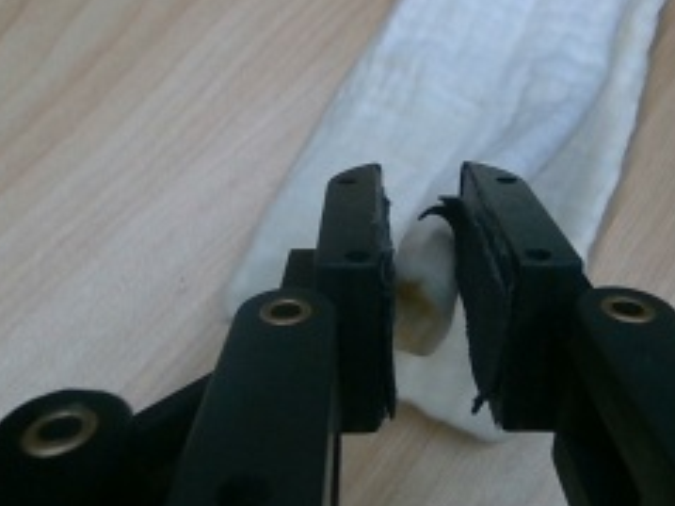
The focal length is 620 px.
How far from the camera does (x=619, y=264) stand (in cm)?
16.2

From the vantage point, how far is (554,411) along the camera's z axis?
81mm

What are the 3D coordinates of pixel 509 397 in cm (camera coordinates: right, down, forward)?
(2.3, 1.9, 8.2)

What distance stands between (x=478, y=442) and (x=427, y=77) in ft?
0.331

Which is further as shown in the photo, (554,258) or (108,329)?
(108,329)

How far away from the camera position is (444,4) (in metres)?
0.184

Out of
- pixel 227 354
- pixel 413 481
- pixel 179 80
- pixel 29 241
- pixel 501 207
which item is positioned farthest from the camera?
pixel 179 80

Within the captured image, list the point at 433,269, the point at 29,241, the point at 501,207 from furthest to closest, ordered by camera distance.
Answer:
the point at 29,241 > the point at 433,269 > the point at 501,207

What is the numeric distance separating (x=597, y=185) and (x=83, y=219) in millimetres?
140

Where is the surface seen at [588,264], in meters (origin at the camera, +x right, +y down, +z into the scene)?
(0.068, 0.003, 0.162)

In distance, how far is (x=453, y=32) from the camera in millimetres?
181

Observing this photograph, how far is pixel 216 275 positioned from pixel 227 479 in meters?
0.108

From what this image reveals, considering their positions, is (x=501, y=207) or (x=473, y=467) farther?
(x=473, y=467)

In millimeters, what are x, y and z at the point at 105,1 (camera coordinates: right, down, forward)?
(-73, -80, 195)

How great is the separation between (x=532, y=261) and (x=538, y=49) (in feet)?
0.408

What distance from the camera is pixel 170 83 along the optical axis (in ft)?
0.599

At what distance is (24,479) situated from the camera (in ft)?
0.186

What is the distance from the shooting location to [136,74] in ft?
0.602

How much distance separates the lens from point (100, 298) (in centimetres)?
15.5

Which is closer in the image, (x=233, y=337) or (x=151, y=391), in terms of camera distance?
(x=233, y=337)

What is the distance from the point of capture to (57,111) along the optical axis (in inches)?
6.99

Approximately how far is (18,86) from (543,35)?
15.6 cm

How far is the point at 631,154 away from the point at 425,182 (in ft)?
0.217
